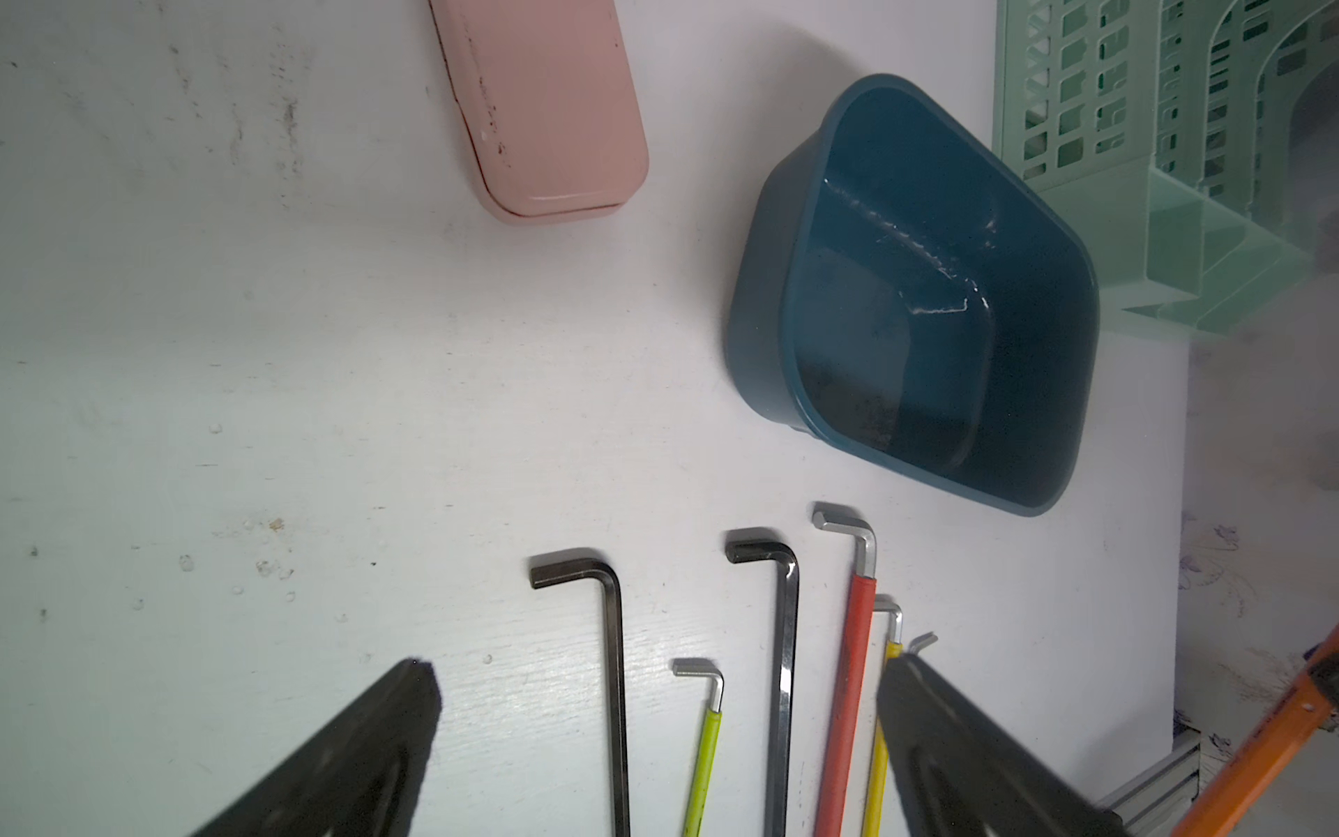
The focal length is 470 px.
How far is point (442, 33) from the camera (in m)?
0.18
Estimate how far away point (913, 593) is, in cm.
33.0
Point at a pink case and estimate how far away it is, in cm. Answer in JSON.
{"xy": [537, 59], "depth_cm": 18.3}
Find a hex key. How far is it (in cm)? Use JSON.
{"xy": [583, 568], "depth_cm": 21.8}
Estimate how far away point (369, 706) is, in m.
0.08
